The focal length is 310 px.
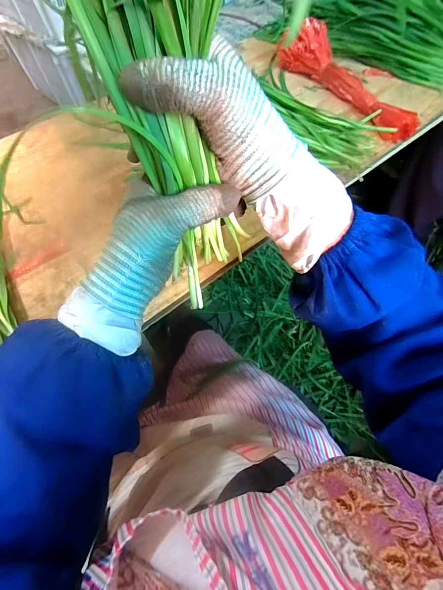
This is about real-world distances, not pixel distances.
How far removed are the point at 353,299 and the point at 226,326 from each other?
821 millimetres

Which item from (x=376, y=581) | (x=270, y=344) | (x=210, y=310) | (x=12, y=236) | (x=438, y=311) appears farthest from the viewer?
(x=210, y=310)

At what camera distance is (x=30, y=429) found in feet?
0.62

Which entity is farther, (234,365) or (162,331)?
(162,331)

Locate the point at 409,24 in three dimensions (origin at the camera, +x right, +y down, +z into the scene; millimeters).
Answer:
(365, -525, 603)

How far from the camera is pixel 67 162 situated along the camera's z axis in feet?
1.67

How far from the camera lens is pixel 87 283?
0.22 m

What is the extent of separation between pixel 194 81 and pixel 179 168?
54 mm

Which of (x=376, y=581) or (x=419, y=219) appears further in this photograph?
(x=419, y=219)

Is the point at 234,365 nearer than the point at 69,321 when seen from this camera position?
No

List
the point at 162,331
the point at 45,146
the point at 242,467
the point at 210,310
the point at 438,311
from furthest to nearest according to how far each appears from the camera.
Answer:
the point at 210,310
the point at 162,331
the point at 45,146
the point at 242,467
the point at 438,311

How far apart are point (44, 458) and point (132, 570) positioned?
0.09m

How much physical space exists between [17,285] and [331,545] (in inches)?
16.23

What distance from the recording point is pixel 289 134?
21.3cm

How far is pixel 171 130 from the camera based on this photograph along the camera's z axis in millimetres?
203

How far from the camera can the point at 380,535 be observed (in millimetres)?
190

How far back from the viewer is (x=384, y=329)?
0.778 ft

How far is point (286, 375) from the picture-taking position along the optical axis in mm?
908

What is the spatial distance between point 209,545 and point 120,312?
163 millimetres

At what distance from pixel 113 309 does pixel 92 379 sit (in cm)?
5.0

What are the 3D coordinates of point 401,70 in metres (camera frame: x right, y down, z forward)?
(0.364, -0.455, 0.629)

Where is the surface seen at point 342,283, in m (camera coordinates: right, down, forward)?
(0.088, -0.008, 0.228)

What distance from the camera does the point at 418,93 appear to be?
606mm
